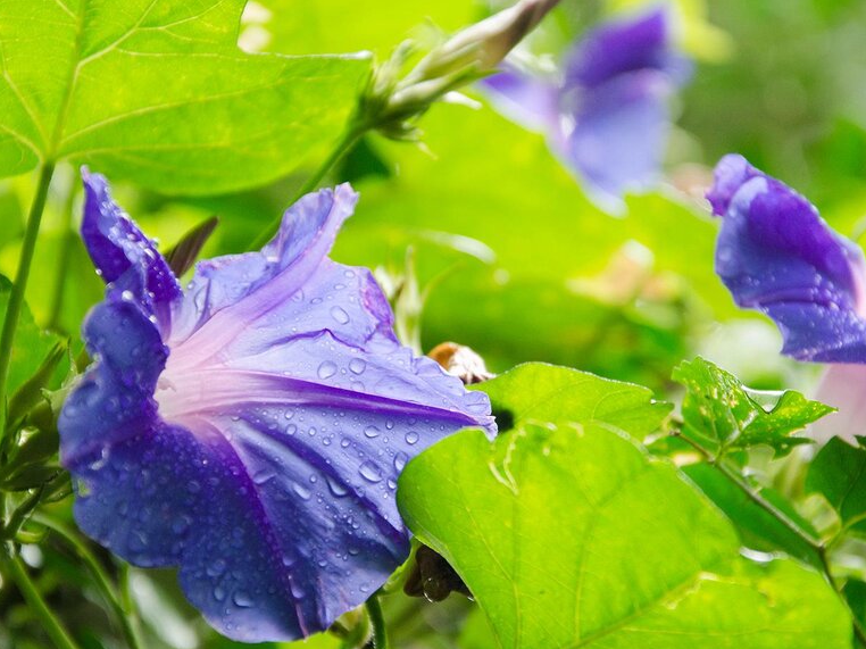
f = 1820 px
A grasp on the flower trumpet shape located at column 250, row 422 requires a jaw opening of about 7.0 centimeters.
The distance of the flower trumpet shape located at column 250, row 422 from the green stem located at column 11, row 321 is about 3.7 centimeters.
